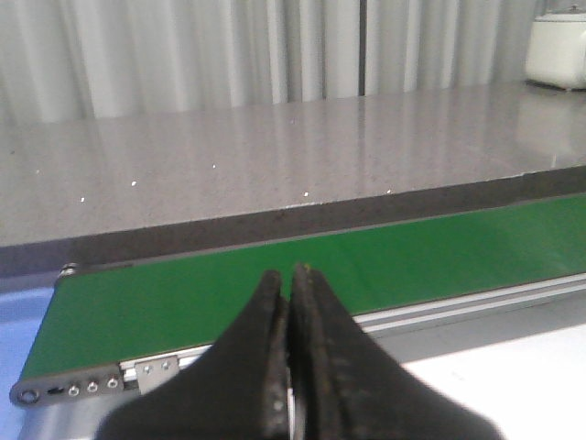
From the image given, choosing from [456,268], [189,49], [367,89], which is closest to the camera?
[456,268]

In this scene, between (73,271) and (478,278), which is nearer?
(478,278)

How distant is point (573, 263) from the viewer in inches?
18.31

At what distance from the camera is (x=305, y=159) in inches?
29.33

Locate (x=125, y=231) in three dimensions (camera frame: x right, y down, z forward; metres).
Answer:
(-0.198, 0.037, 0.531)

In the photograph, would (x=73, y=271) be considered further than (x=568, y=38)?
No

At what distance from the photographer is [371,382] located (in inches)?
2.68

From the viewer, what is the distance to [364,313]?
0.410m

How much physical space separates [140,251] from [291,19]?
83.4 centimetres

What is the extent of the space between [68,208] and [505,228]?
0.551 m

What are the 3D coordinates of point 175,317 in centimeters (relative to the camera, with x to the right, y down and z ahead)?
(-11.0, 10.9, 41.7)

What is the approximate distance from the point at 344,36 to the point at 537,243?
0.855 meters

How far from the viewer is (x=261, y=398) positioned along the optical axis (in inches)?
2.43

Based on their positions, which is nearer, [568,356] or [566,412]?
[566,412]

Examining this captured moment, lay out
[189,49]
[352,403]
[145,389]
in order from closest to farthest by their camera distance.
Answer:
[352,403], [145,389], [189,49]

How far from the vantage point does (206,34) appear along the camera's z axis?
1124 mm

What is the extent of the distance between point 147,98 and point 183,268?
771 mm

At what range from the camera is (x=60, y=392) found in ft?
1.177

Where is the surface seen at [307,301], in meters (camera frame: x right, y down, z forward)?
(0.003, 0.023, 0.100)

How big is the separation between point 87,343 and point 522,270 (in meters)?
0.417

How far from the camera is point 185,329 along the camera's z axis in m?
0.400

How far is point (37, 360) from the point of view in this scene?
0.373 meters

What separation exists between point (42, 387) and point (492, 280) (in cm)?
40.8
